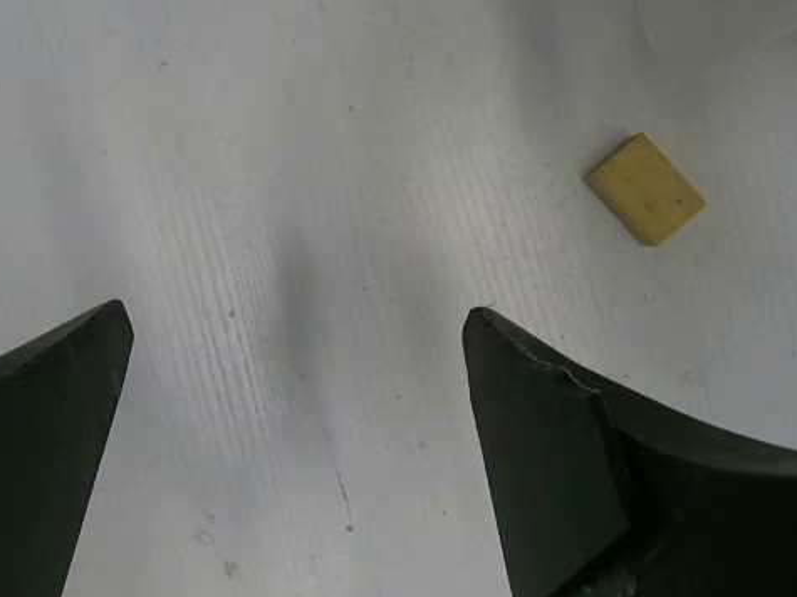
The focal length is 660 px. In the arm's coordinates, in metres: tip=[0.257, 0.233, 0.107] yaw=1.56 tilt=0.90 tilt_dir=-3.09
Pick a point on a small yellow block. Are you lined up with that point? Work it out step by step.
Small yellow block: at (636, 181)
Going straight down, the gripper lands at: (323, 298)
Gap right in the image ≈ 0.105 m
Gap up in the image ≈ 0.041 m
Image right, in the arm's axes = (cos(yaw), sin(yaw)) = (cos(1.56), sin(1.56)) = (0.011, 1.000)
Image up, in the arm's axes = (-sin(yaw), cos(yaw)) = (-1.000, 0.011)
Move = gap right × image right + gap up × image up = 0.105 × (0.011, 1.000) + 0.041 × (-1.000, 0.011) = (-0.040, 0.105) m
New position = tip + move = (0.257, 0.233) + (-0.040, 0.105) = (0.217, 0.338) m
Distance to move = √((-0.040)² + 0.105²) = 0.112 m
Lined up (within 0.02 m)? 0.112 ≥ 0.02, so no
